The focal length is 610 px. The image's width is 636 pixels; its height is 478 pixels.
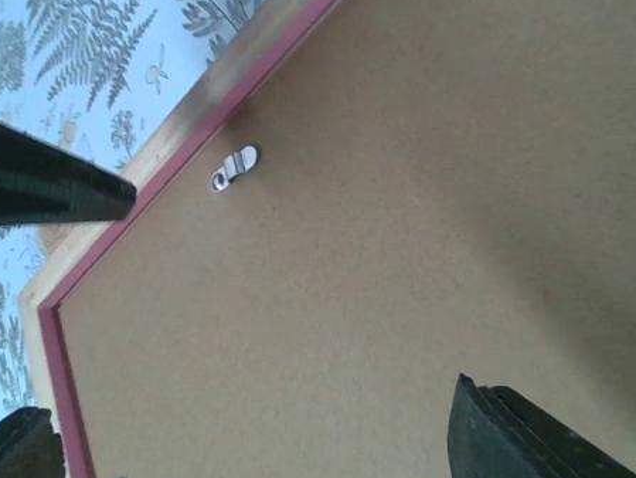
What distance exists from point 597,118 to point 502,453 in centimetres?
9.0

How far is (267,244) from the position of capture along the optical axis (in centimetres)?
19.7

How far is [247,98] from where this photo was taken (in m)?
0.205

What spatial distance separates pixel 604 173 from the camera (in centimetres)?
14.0

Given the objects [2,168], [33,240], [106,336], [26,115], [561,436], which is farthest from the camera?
[26,115]

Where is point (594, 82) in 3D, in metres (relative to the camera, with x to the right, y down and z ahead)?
(0.061, -0.035, 0.144)

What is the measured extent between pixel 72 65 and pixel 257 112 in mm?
150

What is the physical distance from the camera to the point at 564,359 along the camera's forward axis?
0.460ft

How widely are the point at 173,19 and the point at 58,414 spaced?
0.169 meters

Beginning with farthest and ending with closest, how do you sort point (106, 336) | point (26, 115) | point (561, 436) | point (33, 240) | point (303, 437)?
point (26, 115) → point (33, 240) → point (106, 336) → point (303, 437) → point (561, 436)

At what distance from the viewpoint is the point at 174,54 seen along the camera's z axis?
0.801 ft

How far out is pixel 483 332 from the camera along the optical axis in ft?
0.498

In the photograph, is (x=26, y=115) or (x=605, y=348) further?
(x=26, y=115)

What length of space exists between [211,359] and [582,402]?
0.114 m

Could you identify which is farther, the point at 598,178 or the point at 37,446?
the point at 598,178

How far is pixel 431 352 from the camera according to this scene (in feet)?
0.522

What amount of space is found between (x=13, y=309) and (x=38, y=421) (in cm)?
25.1

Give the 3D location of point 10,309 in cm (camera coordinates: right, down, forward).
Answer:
(-16.4, 3.8, 30.6)

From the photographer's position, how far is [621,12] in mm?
142

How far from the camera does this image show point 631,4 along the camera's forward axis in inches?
5.57

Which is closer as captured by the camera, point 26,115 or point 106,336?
point 106,336

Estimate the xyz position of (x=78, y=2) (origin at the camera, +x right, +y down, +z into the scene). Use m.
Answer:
(-0.126, -0.125, 0.303)

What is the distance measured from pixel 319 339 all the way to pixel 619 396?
7.7cm
